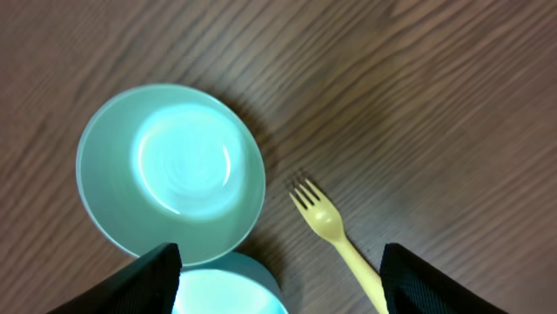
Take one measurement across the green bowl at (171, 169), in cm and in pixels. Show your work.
True span ≈ 12.0 cm
Edges: (76, 155), (264, 190)
Apparent span = √((264 - 76)² + (190 - 155)²) = 191 px
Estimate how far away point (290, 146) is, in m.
0.22
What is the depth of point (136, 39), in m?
0.20
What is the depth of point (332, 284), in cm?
24.4
